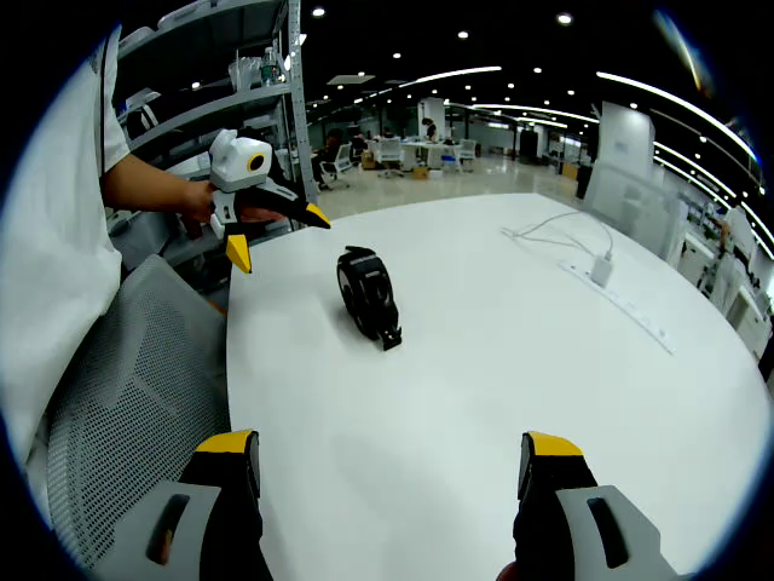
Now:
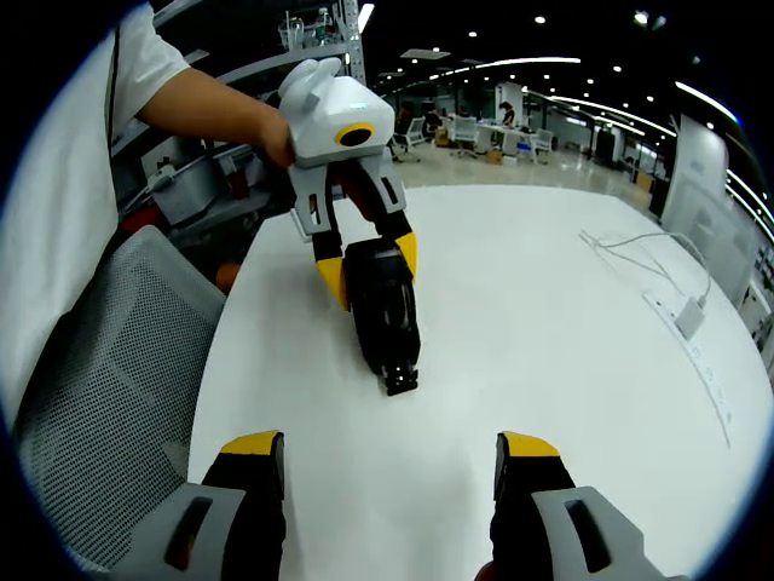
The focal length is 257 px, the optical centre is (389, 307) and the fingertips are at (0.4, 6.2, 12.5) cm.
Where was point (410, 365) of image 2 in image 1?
[394, 328]
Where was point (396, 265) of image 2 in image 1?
[377, 262]
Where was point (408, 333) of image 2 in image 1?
[389, 307]
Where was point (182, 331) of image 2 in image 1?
[192, 348]
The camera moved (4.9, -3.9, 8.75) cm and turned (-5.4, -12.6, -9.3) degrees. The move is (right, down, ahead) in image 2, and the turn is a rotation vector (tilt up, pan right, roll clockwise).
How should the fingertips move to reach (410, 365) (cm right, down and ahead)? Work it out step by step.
Match in image 1: (394, 328)
Lens distortion: small
With the camera's turn undone = (394, 328) rotated by (5.4, 12.6, 9.3) degrees = (450, 309)
Shift in y = 309 - 365 = -56 px
Pixels from centre = 309 - 307 = 2 px
Depth = (focal length * move down - pixels from centre * move ahead) / shift = (257 * (-3.9) - 2 * 8.75) / (-56) = (-1002.3 - 17.5) / (-56) = -1019.8 / (-56) = 18.2 cm
Right of the camera = (x - centre x) * depth / focal length = (410 - 389) * 18.2 / 257 = 1.5 cm
Down from the camera = (y - centre y) * depth / focal length = (365 - 307) * 18.2 / 257 = 4.1 cm
Offset = (right, down, depth) - fingertips = (1.5, 4.1, 18.2) - (0.4, 6.2, 12.5) = (1.1, -2.1, 5.7) cm
Would closing now pinch that exact spot? no
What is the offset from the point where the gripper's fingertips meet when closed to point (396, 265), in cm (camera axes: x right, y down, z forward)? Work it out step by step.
Match in image 1: (377, 262)
Lens distortion: small
With the camera's turn undone = (377, 262) rotated by (5.4, 12.6, 9.3) degrees = (444, 239)
Shift in x = 444 - 396 = 48 px
Pixels from centre = 444 - 389 = 55 px
Depth = (focal length * move right - pixels from centre * move ahead) / shift = (257 * 4.9 - 55 * 8.75) / 48 = (1259.3 - 481.25) / 48 = 778.05 / 48 = 16.2 cm
Right of the camera = (x - centre x) * depth / focal length = (396 - 389) * 16.2 / 257 = 0.4 cm
Down from the camera = (y - centre y) * depth / focal length = (265 - 307) * 16.2 / 257 = -2.6 cm
Offset = (right, down, depth) - fingertips = (0.4, -2.6, 16.2) - (0.4, 6.2, 12.5) = (0.0, -8.8, 3.7) cm
Would closing now pinch that exact spot? no
